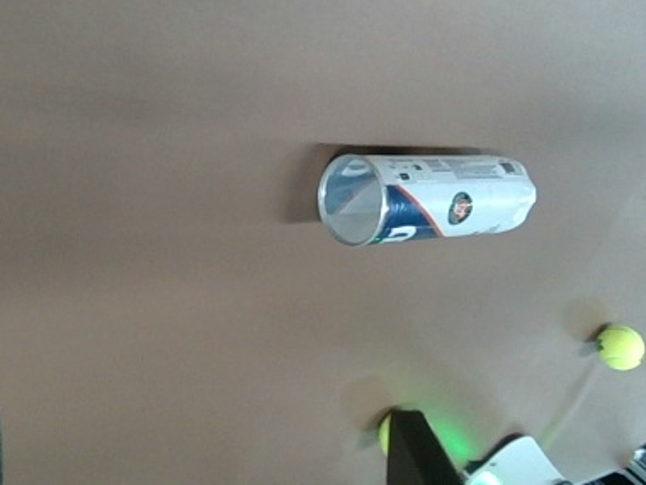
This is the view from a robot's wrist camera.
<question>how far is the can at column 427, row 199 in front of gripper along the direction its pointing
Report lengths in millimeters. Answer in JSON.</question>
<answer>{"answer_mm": 372}</answer>
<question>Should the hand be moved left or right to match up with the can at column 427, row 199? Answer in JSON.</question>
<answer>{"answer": "right"}</answer>
